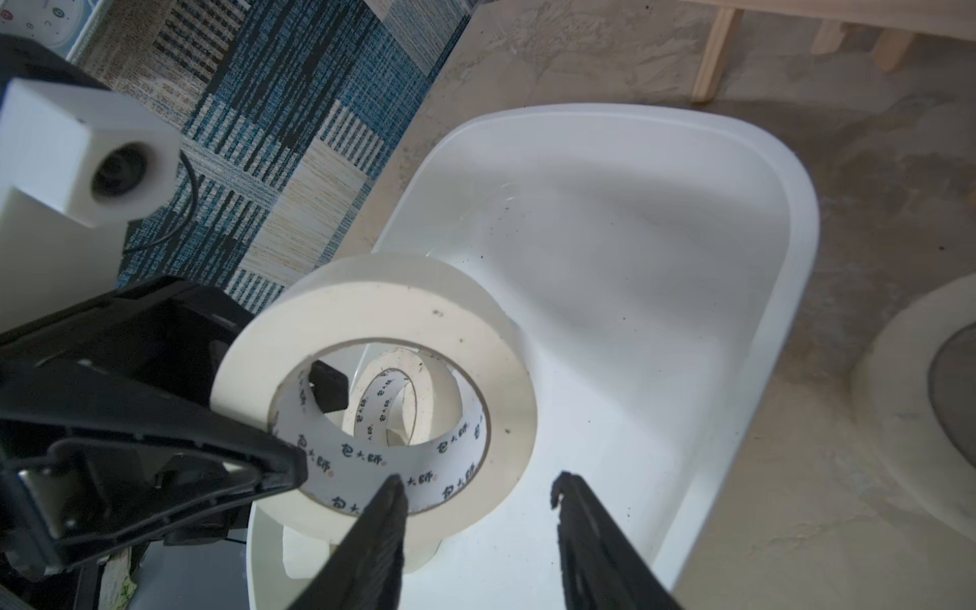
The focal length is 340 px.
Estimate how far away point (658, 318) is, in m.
0.259
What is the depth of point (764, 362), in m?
0.145
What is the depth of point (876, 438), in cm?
17.8
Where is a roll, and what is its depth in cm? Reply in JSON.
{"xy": [412, 301], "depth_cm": 10.3}
